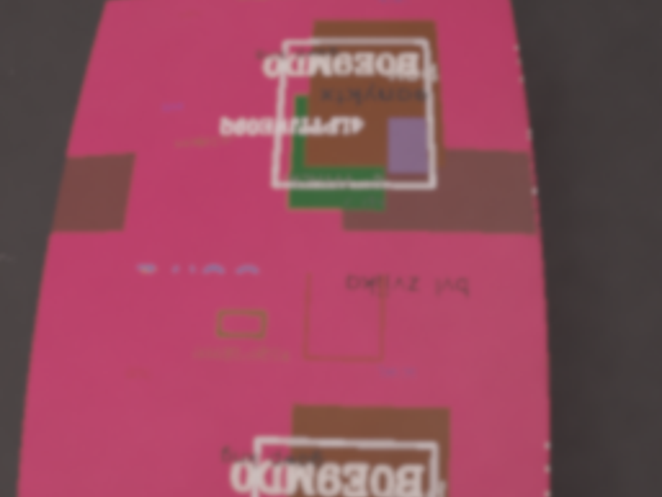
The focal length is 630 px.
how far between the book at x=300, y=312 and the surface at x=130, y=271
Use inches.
2.2 in.
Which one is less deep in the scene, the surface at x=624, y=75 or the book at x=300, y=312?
The book at x=300, y=312.
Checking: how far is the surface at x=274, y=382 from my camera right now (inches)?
6.9 in.
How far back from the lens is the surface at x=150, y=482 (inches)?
6.5 in.
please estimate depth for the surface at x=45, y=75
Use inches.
9.9 in.
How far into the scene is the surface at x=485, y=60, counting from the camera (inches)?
8.2 in.
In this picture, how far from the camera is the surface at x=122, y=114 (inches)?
8.3 in.
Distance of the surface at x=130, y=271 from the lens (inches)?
7.4 in.
